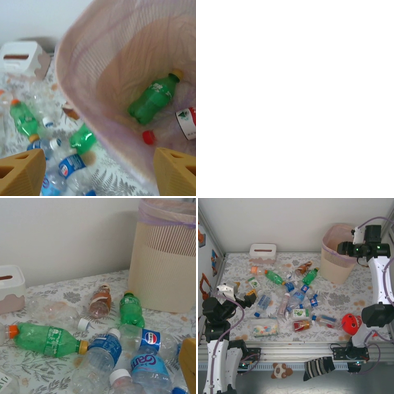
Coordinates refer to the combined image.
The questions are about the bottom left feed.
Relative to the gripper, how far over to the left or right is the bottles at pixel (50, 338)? Estimate: 5.9 centimeters to the left.
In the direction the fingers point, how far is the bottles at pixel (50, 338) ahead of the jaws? That'd be 25.8 centimeters.
